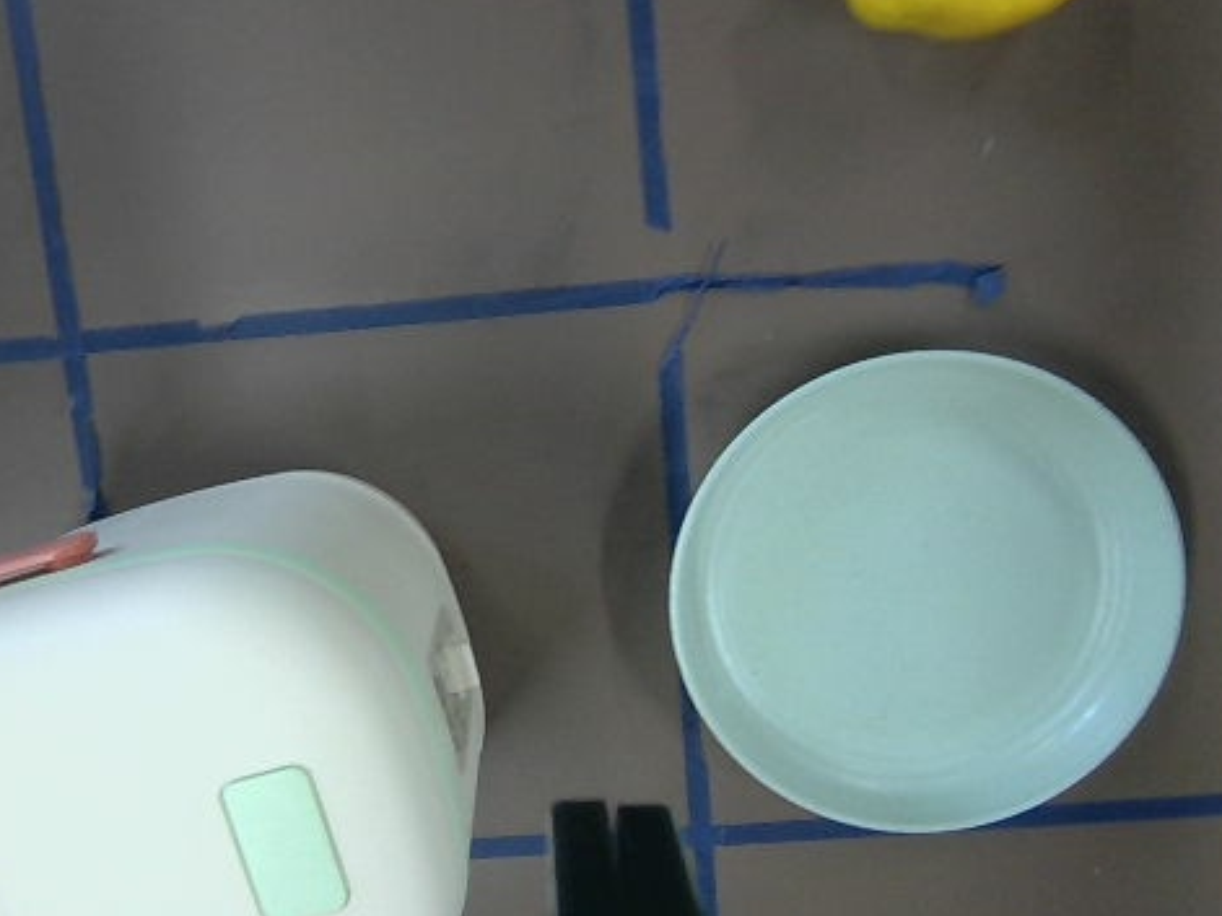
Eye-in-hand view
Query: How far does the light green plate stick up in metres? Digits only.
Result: 0.020
